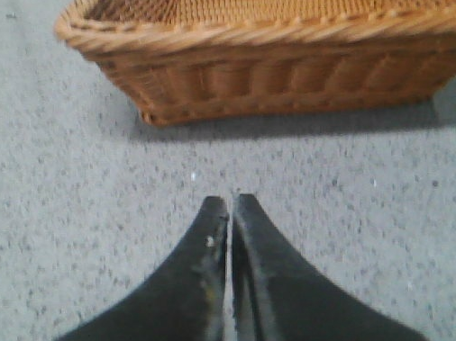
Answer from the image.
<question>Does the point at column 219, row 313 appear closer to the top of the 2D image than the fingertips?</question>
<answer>no</answer>
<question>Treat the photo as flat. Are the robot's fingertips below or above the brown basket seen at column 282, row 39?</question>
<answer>below</answer>
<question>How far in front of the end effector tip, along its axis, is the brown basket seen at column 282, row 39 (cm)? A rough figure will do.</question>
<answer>11</answer>
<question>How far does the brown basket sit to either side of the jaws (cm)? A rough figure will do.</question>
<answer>3 to the right</answer>
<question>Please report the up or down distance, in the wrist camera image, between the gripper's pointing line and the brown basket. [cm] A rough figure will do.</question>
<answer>4 up</answer>
